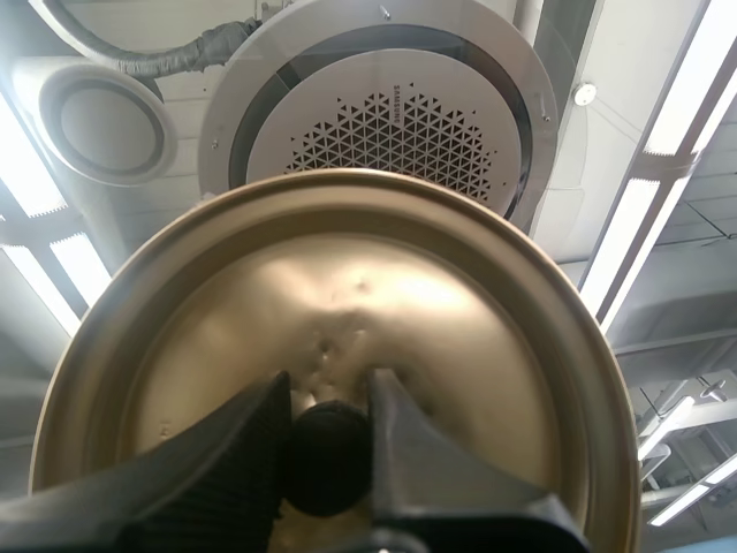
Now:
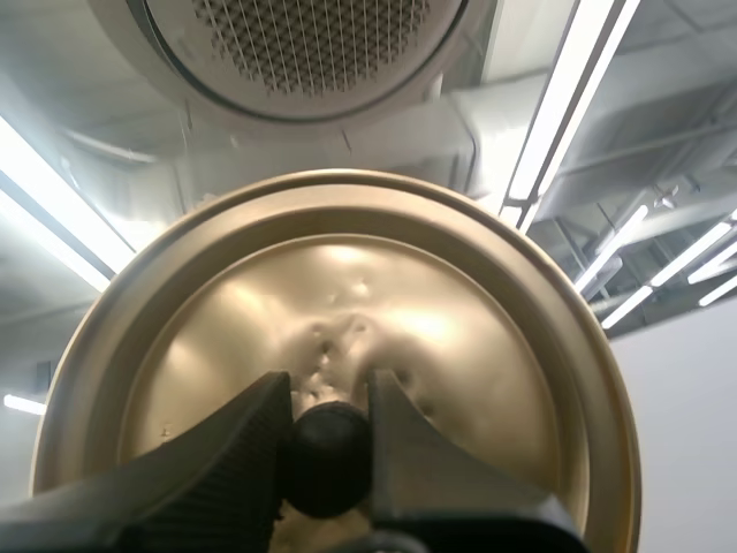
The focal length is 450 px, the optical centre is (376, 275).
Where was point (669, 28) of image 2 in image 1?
[699, 233]
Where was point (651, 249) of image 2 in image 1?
[703, 438]
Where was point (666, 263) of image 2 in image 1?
[722, 457]
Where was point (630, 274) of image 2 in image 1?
[682, 464]
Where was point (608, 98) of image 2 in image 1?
[644, 290]
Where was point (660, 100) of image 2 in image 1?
[696, 297]
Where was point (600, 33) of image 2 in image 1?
[632, 240]
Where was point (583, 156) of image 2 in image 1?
[620, 342]
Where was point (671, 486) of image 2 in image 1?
out of view
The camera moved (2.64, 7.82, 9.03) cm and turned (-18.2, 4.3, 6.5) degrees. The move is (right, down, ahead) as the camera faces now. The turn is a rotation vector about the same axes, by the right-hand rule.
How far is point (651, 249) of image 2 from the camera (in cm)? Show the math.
Same point in image 1: (703, 438)
Lens distortion: small
Corrected for the turn = (703, 438) rotated by (18.2, -4.3, -6.5) degrees = (647, 253)
Disparity in x = 647 − 651 = -4 px, too small to triangulate
Depth by eye ≈ 380.0 cm
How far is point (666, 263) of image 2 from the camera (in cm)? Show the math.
Same point in image 1: (722, 457)
Lens distortion: small
Corrected for the turn = (722, 457) rotated by (18.2, -4.3, -6.5) degrees = (662, 267)
Disparity in x = 662 − 666 = -4 px, too small to triangulate
Depth by eye ≈ 359.5 cm
